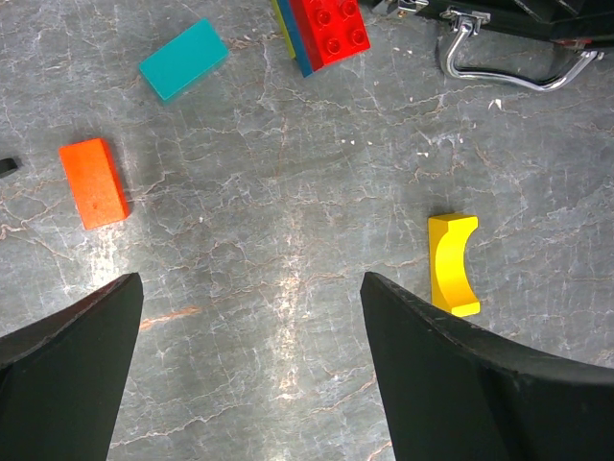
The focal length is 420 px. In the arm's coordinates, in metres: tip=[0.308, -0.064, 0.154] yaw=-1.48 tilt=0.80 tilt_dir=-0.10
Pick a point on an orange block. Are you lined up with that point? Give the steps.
Orange block: pixel (87, 160)
Spot straight below the gripper: (214, 237)
Offset right in the image ~ -0.077 m
Offset up in the image ~ 0.051 m
Image right, in the arm's axes = (cos(yaw), sin(yaw)) = (cos(-1.48), sin(-1.48)) = (0.091, -0.996)
Image up, in the arm's axes = (-sin(yaw), cos(yaw)) = (0.996, 0.091)
Move = offset right * image right + offset up * image up = -0.077 * (0.091, -0.996) + 0.051 * (0.996, 0.091) = (0.044, 0.081) m
Goal = tip + move = (0.308, -0.064) + (0.044, 0.081) = (0.352, 0.017) m
Distance to move = sqrt(0.044**2 + 0.081**2) = 0.092 m
Lined up (within 0.02 m)? 0.092 >= 0.02, so no
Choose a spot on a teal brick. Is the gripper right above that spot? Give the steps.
Teal brick: pixel (192, 55)
Spot straight below the gripper: (214, 237)
Offset right in the image ~ -0.015 m
Offset up in the image ~ 0.114 m
Image right, in the arm's axes = (cos(yaw), sin(yaw)) = (cos(-1.48), sin(-1.48)) = (0.091, -0.996)
Image up, in the arm's axes = (-sin(yaw), cos(yaw)) = (0.996, 0.091)
Move = offset right * image right + offset up * image up = -0.015 * (0.091, -0.996) + 0.114 * (0.996, 0.091) = (0.112, 0.025) m
Goal = tip + move = (0.308, -0.064) + (0.112, 0.025) = (0.420, -0.039) m
Distance to move = sqrt(0.112**2 + 0.025**2) = 0.115 m
Lined up (within 0.02 m)? 0.115 >= 0.02, so no
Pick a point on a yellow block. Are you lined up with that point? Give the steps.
Yellow block: pixel (452, 228)
Spot straight below the gripper: (214, 237)
Offset right in the image ~ 0.171 m
Offset up in the image ~ 0.005 m
Image right, in the arm's axes = (cos(yaw), sin(yaw)) = (cos(-1.48), sin(-1.48)) = (0.091, -0.996)
Image up, in the arm's axes = (-sin(yaw), cos(yaw)) = (0.996, 0.091)
Move = offset right * image right + offset up * image up = 0.171 * (0.091, -0.996) + 0.005 * (0.996, 0.091) = (0.021, -0.170) m
Goal = tip + move = (0.308, -0.064) + (0.021, -0.170) = (0.329, -0.234) m
Distance to move = sqrt(0.021**2 + (-0.170)**2) = 0.171 m
Lined up (within 0.02 m)? 0.171 >= 0.02, so no
